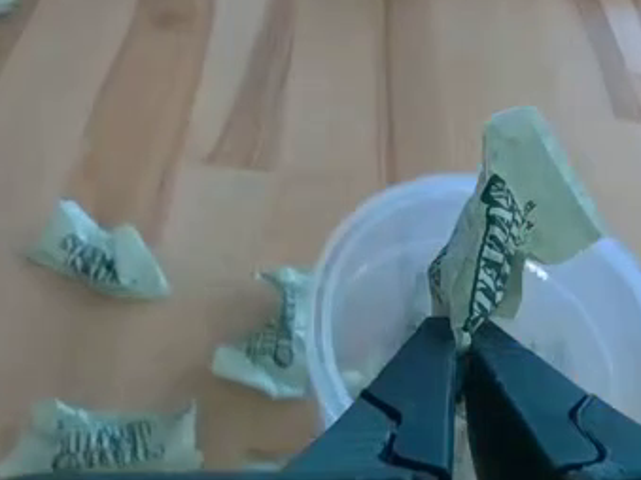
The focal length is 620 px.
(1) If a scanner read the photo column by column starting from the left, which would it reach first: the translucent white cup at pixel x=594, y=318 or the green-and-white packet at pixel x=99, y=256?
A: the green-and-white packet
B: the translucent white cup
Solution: A
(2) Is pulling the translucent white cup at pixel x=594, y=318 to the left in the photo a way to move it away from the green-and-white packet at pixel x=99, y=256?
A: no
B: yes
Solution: A
